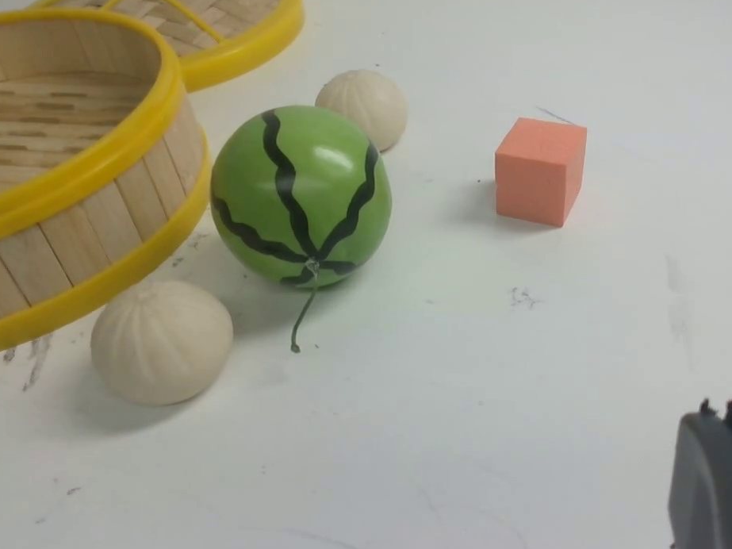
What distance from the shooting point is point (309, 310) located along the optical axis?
0.31 m

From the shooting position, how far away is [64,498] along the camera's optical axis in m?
0.26

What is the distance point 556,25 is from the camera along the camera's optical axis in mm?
491

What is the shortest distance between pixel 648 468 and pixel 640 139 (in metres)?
0.21

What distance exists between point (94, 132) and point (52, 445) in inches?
7.35

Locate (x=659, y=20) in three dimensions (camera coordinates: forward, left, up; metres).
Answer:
(0.476, -0.198, 0.172)

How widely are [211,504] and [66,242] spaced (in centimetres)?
13.2

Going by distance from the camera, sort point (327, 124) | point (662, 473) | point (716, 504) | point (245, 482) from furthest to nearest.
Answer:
point (327, 124) → point (245, 482) → point (662, 473) → point (716, 504)

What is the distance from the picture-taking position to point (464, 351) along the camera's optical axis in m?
0.28

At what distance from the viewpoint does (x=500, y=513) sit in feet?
0.74

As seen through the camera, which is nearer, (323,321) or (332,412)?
(332,412)

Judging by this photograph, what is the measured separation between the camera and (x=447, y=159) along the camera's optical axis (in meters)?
0.39

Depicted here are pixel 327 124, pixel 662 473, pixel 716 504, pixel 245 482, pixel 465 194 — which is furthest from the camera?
pixel 465 194

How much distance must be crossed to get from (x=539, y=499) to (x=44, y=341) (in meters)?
0.22

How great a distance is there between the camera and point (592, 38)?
1.538 ft

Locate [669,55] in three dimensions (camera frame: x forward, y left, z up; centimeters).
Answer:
(43.7, -18.9, 13.7)

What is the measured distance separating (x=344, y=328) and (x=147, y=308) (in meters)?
0.08

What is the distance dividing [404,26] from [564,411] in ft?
1.18

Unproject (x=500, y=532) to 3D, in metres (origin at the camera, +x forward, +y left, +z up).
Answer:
(0.222, -0.042, -0.081)

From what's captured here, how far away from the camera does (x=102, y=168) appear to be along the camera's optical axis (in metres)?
0.31

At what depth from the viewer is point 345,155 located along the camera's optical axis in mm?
284

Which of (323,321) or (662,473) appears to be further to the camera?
(323,321)
